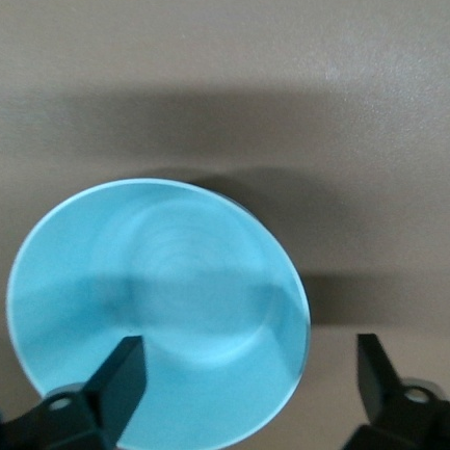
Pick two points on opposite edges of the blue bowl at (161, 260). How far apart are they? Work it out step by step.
Real size ≈ 12.2 cm
Edges: (32, 230), (290, 396)
Size in the image = sqrt((290 - 32)^2 + (396 - 230)^2) = 307 px
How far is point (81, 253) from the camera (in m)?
0.19
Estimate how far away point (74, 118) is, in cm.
18.9
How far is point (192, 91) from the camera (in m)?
0.18
